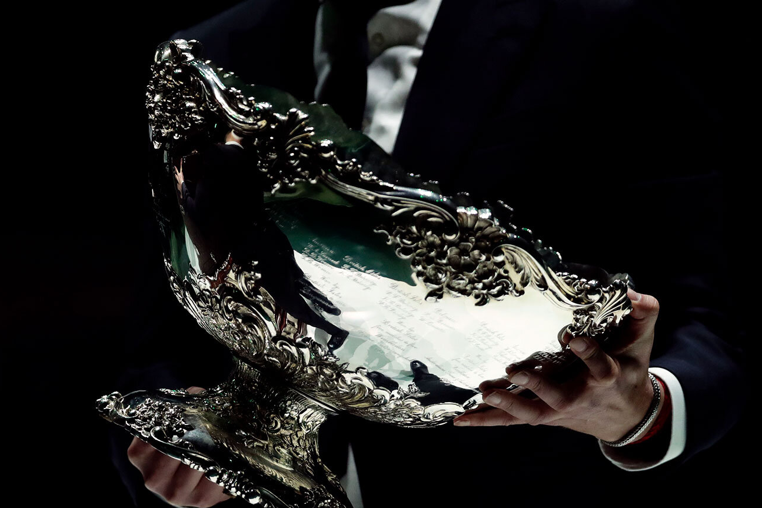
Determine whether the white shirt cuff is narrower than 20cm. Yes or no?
Yes.
